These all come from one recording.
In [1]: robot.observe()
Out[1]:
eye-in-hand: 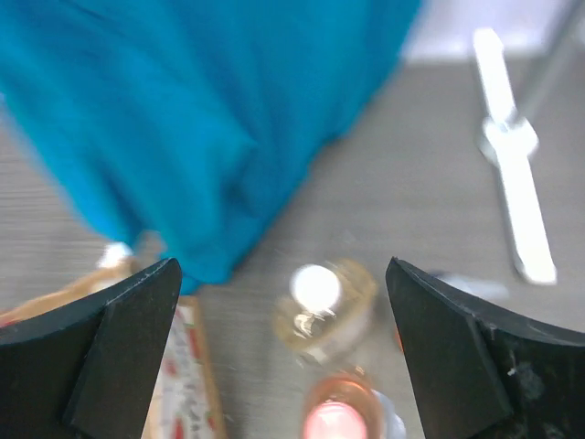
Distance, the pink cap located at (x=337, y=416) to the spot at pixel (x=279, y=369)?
0.222 meters
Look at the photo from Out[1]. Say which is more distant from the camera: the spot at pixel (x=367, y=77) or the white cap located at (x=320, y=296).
the spot at pixel (x=367, y=77)
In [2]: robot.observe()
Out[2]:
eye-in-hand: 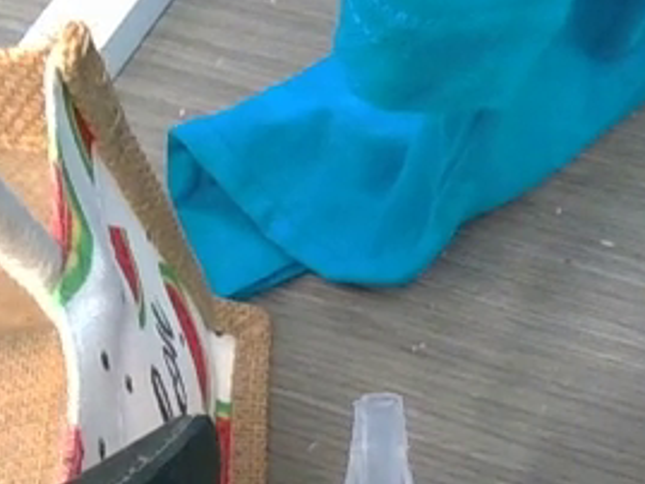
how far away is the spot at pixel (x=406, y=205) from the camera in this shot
0.315 meters
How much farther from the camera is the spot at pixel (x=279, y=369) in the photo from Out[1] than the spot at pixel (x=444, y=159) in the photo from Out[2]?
0.128 meters
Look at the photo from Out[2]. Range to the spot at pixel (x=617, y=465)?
0.285 meters
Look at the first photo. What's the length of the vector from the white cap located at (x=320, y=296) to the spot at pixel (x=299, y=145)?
0.199 meters
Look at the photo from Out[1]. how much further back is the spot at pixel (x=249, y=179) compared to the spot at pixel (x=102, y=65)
0.166 meters
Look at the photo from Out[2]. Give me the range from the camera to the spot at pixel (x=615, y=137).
0.342 meters
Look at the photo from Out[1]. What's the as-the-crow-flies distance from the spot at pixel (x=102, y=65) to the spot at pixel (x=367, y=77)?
0.341 meters
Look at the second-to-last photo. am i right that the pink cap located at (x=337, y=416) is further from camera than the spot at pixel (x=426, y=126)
no
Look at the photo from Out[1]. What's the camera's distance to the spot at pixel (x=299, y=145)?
0.390 meters
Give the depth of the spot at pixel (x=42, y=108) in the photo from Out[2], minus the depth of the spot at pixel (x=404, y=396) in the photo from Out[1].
-0.150 meters
